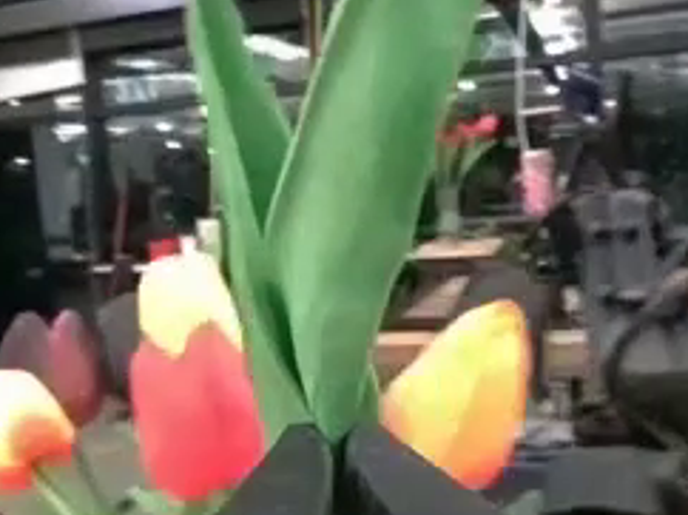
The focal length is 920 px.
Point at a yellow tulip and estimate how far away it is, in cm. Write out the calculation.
Location: (453, 408)
Opposite edges: (425, 349), (522, 419)
Size in the image = √((522 - 425)² + (419 - 349)²) = 120 px
Physical size ≈ 3.0 cm
Depth = focal length × physical size / size in the image = 920 × 3.0 / 120 = 23.0 cm
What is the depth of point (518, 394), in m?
0.235
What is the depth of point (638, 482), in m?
0.402
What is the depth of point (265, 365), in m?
0.113
